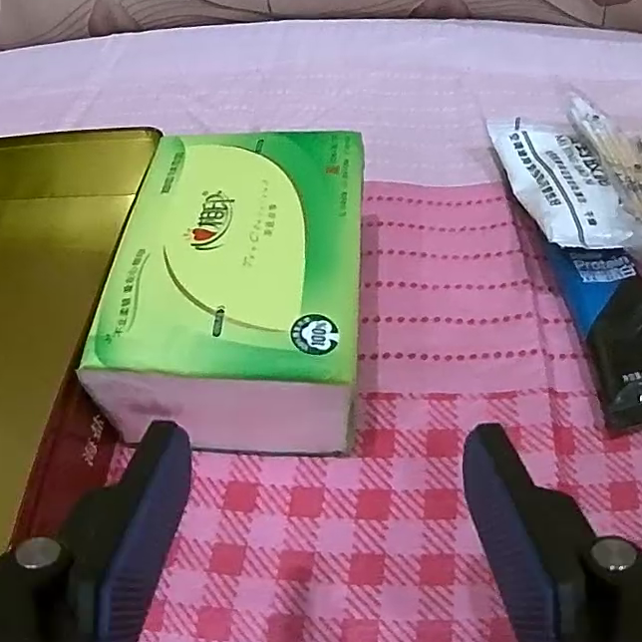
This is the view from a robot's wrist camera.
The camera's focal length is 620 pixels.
Operator: From the camera's view, a person staring at the green tissue pack hears 'look at the white packet at pixel (x=553, y=176)'. Which way do they turn, right or left?
Robot: right
Operator: Turn the image a quarter turn anticlockwise: which of the green tissue pack or the white packet at pixel (x=553, y=176) is then nearer the left-hand edge?
Robot: the white packet
Operator: Suppose the green tissue pack leans over sideways onto the white packet at pixel (x=553, y=176). Which side of the green tissue pack should be propped, right or left, camera's view?
Robot: right
